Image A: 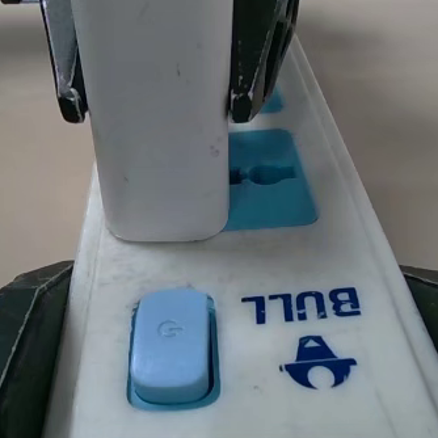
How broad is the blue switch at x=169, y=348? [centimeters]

1.2

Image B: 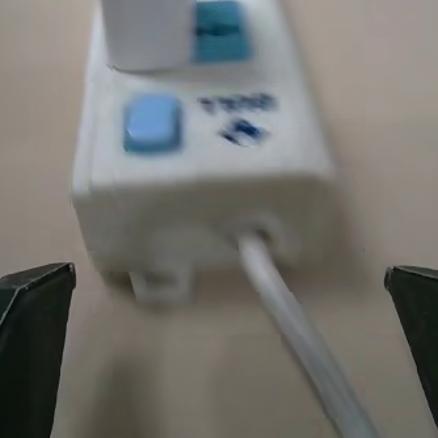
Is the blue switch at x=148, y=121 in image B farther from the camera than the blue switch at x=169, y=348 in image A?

yep

